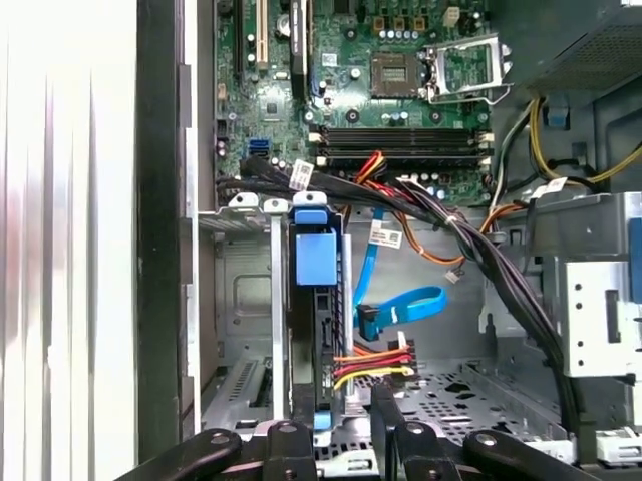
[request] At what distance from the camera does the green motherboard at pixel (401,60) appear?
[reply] 354 mm
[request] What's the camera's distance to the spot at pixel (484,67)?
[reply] 355 mm
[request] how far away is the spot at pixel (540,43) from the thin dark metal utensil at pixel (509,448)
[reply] This photo doesn't show any thin dark metal utensil.
